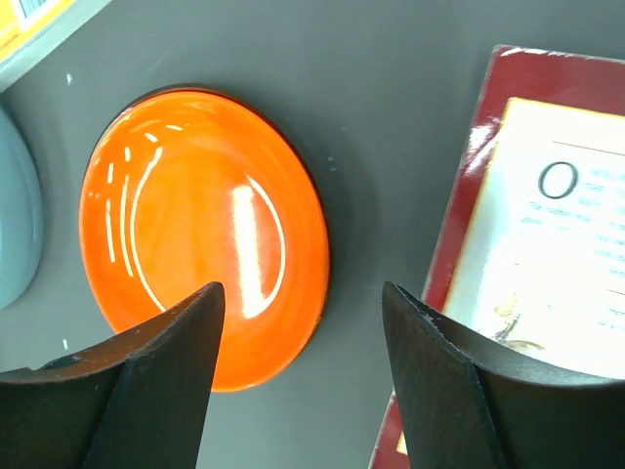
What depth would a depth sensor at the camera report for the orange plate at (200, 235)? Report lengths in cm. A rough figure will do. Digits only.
21
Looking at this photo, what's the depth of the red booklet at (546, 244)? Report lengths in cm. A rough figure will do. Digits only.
14
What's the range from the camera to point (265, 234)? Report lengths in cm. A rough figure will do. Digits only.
19
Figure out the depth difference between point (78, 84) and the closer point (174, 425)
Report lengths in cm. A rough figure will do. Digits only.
14
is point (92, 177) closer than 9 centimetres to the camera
Nope.
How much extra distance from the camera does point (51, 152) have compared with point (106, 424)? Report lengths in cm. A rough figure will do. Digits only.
19
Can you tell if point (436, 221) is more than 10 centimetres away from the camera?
Yep.
